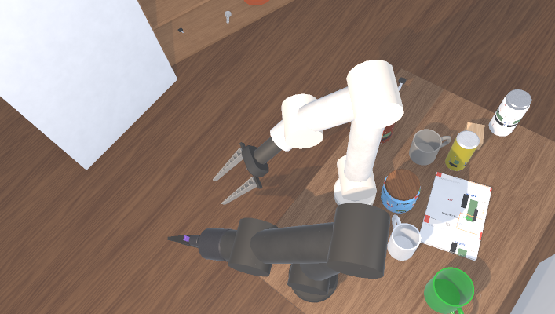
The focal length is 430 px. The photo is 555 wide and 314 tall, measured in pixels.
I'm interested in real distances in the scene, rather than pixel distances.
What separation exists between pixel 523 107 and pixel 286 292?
752 millimetres

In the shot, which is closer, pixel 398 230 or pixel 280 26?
pixel 398 230

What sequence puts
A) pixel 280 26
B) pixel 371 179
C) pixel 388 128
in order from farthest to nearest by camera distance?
pixel 280 26, pixel 388 128, pixel 371 179

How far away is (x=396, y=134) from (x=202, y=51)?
5.118 ft

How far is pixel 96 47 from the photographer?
1.87 metres

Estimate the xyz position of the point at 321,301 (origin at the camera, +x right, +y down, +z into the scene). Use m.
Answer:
(0.108, 0.355, 1.068)

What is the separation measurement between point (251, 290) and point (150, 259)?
0.50 m

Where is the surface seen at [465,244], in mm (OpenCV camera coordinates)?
(467, 217, 1096)

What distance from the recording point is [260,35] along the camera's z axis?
2500mm

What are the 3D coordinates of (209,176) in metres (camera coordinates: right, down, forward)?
(-0.334, 0.095, 2.115)

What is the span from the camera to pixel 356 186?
1.04m

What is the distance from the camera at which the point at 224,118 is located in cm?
226.2

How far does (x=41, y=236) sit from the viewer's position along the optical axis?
2067mm

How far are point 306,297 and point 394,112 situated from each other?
53.0 cm

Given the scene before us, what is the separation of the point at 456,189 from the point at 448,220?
92 millimetres

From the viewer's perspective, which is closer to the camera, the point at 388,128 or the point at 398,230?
the point at 398,230

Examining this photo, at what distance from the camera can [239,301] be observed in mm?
1825

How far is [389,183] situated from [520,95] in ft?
1.31

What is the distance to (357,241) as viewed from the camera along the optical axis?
696 millimetres

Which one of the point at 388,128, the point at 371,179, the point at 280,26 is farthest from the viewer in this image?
the point at 280,26

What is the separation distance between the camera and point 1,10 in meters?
1.47

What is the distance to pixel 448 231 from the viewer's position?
1115 mm
